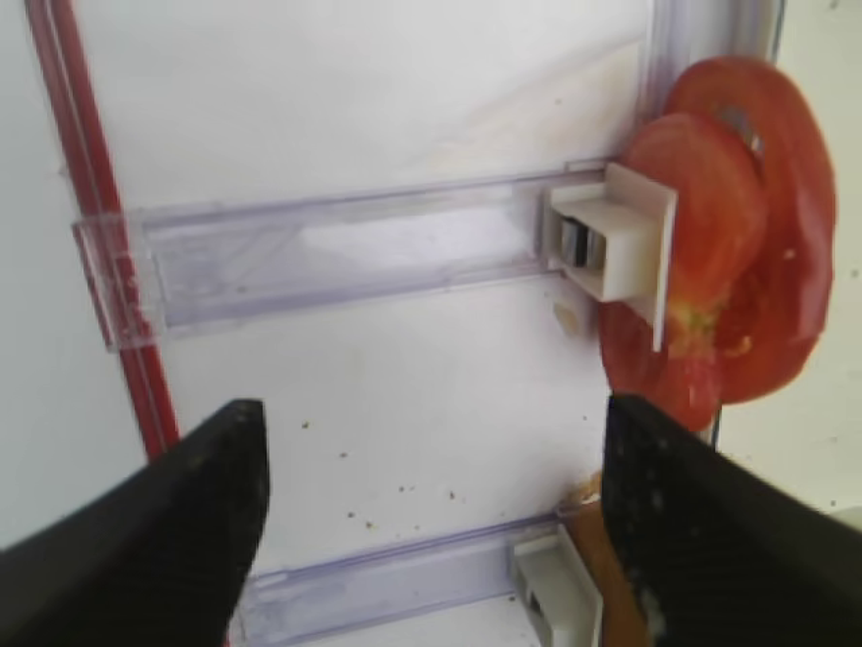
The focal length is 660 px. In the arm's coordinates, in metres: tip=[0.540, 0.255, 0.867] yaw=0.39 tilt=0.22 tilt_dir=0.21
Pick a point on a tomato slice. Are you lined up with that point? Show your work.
Tomato slice: pixel (773, 320)
Going straight down, the gripper lands at: (366, 263)
Error right in the picture: about 0.092 m
Error up in the picture: about 0.001 m
Picture right, in the arm's axes = (cos(yaw), sin(yaw)) = (cos(0.39), sin(0.39)) = (0.925, 0.380)
Picture up, in the arm's axes = (-sin(yaw), cos(yaw)) = (-0.380, 0.925)
Move = error right * picture right + error up * picture up = 0.092 * (0.925, 0.380) + 0.001 * (-0.380, 0.925) = (0.085, 0.036) m
Goal = tip + move = (0.540, 0.255) + (0.085, 0.036) = (0.625, 0.291) m
Length of the move = sqrt(0.085^2 + 0.036^2) = 0.092 m
Lined up (within 0.02 m)? 0.092 >= 0.02, so no
